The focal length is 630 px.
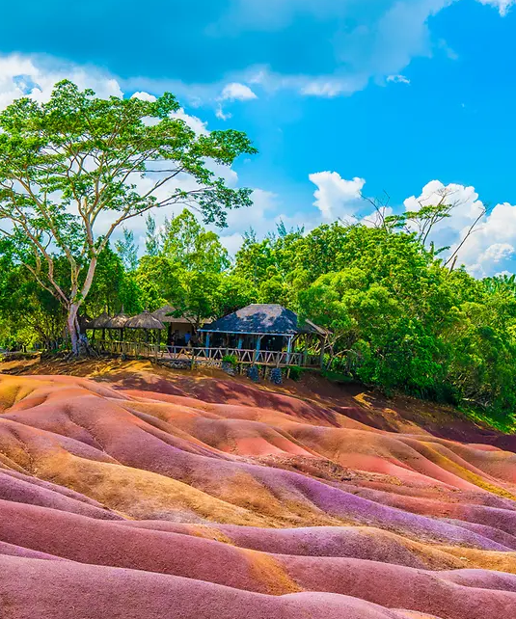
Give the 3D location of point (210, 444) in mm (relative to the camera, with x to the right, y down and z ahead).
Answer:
(-2297, 6552, 30461)

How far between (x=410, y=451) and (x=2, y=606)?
28053mm

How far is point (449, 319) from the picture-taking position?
176ft

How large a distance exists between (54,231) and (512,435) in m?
39.2

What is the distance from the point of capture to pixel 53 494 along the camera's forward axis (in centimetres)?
1720

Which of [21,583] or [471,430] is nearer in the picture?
[21,583]

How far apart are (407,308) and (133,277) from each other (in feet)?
110

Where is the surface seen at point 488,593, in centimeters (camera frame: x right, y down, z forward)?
(609, 750, 1629)

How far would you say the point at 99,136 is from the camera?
4395cm

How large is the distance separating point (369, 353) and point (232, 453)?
24903 mm

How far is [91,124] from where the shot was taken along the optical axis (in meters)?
42.5

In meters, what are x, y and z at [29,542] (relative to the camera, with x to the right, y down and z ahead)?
(-5.00, 5.10, 13.57)

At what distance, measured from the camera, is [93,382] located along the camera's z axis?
36.6 meters

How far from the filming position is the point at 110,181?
47.3m

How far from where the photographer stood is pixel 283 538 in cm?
1727

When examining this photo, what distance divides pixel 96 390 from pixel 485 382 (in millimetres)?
35820

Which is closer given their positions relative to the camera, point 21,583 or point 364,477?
point 21,583

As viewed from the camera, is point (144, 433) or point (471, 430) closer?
point (144, 433)

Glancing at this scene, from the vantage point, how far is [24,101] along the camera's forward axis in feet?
139

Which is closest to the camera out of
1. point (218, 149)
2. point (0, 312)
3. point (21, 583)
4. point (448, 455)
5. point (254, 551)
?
point (21, 583)

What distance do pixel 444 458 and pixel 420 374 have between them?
14406 mm

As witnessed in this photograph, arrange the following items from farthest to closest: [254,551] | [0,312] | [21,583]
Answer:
[0,312]
[254,551]
[21,583]

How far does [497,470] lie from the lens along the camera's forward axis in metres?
39.9
